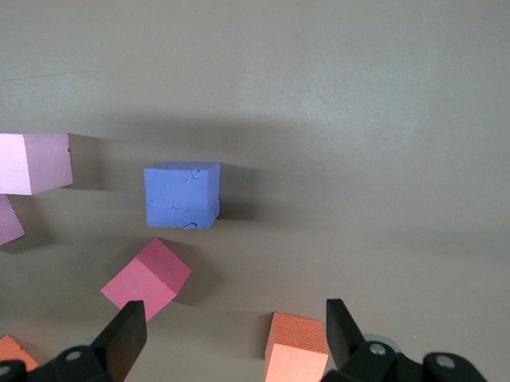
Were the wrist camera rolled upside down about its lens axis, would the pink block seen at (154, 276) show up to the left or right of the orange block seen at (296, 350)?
right
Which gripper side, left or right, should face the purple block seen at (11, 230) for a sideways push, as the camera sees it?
left
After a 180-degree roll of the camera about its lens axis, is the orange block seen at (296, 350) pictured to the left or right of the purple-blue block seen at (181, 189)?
left
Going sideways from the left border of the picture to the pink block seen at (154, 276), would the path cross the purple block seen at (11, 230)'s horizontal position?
yes
